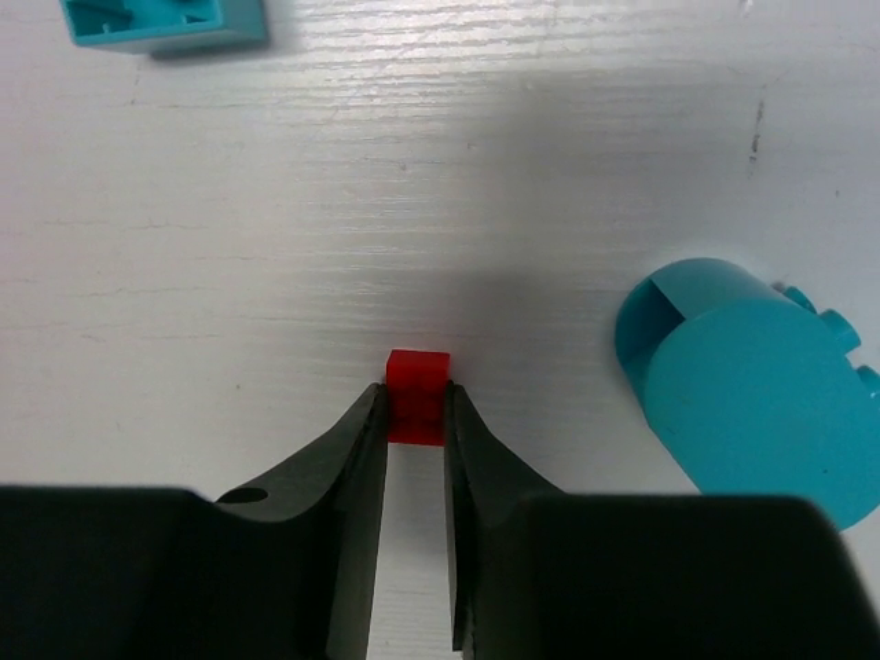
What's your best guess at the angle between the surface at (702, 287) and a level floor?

~90°

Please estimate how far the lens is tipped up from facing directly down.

~23°

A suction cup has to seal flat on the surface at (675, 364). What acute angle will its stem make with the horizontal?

~88°

